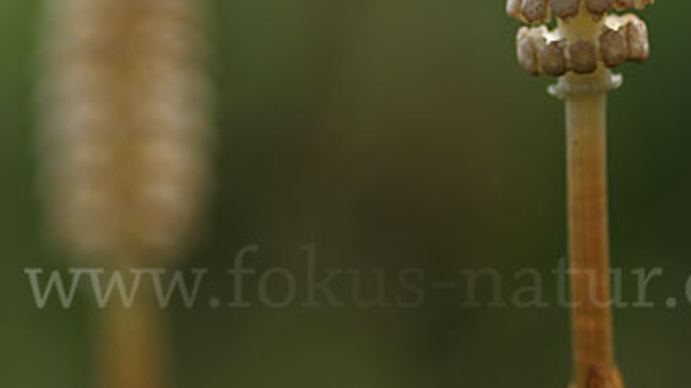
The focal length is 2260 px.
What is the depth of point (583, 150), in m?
0.11
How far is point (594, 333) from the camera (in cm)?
11.1
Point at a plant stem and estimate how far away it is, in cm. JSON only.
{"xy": [602, 362], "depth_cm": 11.2}
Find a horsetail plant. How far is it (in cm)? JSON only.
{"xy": [583, 60], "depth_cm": 10.8}
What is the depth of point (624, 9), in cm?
10.9
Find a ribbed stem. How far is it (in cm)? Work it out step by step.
Pixel: (588, 233)
Edge pixels: (581, 386), (586, 94)
Apparent size = sqrt((586 - 581)^2 + (386 - 94)^2) = 292 px
Actual size: about 1.4 cm
Depth = focal length * actual size / apparent size = 2260 * 1.4 / 292 = 10.8 cm
